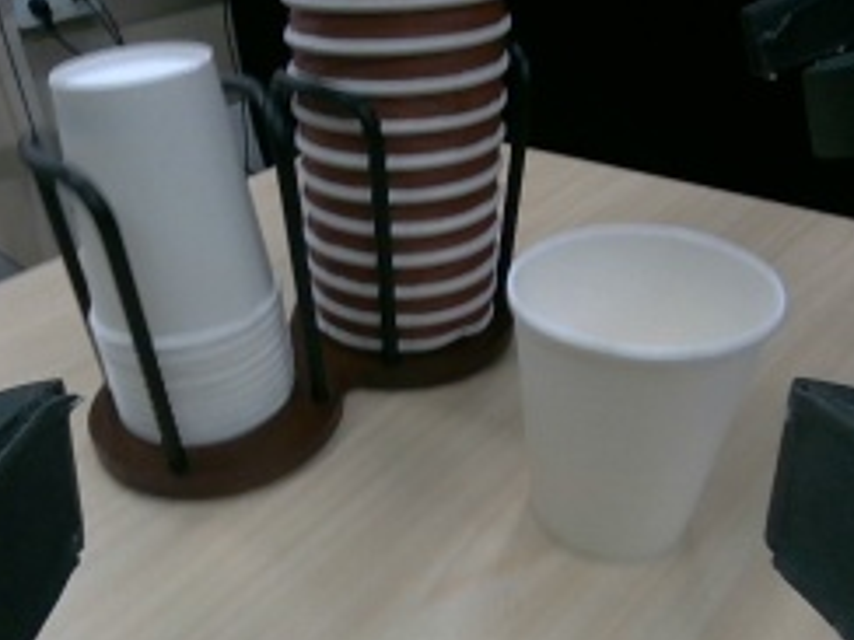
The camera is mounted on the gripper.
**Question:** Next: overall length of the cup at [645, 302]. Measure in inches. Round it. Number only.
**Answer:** 4

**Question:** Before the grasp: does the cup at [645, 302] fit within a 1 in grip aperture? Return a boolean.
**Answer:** false

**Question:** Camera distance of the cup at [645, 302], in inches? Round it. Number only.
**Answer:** 10

